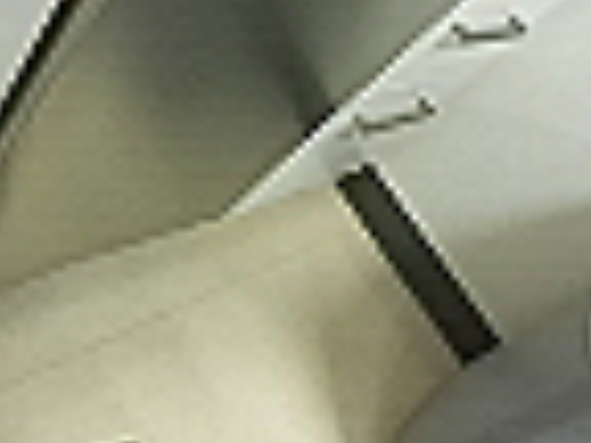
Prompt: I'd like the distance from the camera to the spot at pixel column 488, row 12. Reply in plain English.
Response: The estimated depth of the spot at pixel column 488, row 12 from the camera is 3.7ft.

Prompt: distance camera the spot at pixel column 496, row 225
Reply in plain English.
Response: Measured from the camera, the spot at pixel column 496, row 225 is 5.2ft away.

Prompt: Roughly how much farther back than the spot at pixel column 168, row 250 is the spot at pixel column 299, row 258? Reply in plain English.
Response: The difference in camera distance, the spot at pixel column 299, row 258 minus the spot at pixel column 168, row 250, is 0.7ft.

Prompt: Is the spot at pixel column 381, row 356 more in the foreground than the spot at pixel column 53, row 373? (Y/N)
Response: N.

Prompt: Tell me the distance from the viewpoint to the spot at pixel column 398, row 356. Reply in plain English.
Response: Relative to the camera, the spot at pixel column 398, row 356 sits at a depth of 5.2ft.

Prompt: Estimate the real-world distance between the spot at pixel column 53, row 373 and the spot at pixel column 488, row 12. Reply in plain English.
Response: The distance of the spot at pixel column 53, row 373 from the spot at pixel column 488, row 12 is about 2.8ft.

